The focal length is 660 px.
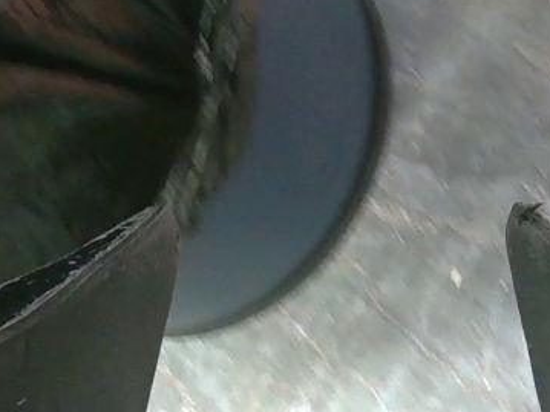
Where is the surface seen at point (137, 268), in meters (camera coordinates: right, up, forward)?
(-0.024, -0.011, 0.124)

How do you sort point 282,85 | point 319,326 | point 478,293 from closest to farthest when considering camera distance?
1. point 282,85
2. point 478,293
3. point 319,326

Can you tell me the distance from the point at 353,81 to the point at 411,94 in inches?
1.32

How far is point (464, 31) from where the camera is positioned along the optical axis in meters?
0.293

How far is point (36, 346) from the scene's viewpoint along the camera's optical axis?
8.8 centimetres

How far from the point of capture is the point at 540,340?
0.124 meters

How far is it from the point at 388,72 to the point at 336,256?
0.296ft

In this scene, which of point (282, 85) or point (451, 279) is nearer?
point (282, 85)

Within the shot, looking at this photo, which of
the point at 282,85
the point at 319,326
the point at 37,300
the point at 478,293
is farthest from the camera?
the point at 319,326

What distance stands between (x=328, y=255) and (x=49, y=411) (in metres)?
0.224

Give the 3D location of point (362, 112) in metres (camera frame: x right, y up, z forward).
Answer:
(0.040, 0.042, 0.294)

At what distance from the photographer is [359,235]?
0.305 metres

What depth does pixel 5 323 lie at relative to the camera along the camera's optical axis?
0.286ft

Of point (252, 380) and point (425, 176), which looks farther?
point (252, 380)

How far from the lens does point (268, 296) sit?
1.023ft

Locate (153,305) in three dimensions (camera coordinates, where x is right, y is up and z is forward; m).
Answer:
(-0.023, -0.019, 0.135)

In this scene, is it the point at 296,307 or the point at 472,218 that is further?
the point at 296,307

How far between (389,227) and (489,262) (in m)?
0.047

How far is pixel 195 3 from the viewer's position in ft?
0.574

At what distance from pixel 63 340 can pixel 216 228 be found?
154 millimetres

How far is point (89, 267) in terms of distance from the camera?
4.28 inches

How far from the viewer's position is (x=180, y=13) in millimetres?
177

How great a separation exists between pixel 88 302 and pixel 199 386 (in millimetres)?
243
